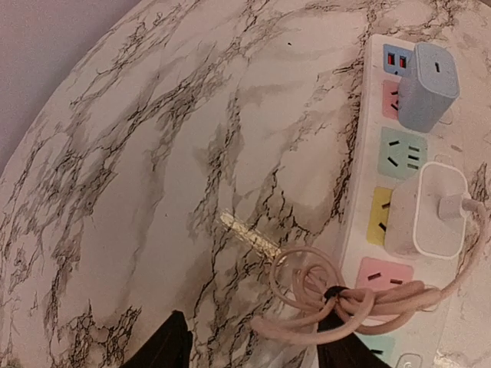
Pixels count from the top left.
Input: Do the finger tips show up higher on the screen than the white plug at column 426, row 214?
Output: No
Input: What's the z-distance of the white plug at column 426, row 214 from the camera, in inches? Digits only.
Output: 3.7
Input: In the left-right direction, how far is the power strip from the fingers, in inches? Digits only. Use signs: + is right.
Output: 3.4
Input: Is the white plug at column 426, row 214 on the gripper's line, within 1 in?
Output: No
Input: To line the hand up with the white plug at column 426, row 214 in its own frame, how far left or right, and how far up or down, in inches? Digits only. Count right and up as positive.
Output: (2.9, 1.5)
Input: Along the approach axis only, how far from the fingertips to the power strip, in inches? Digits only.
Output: 3.1
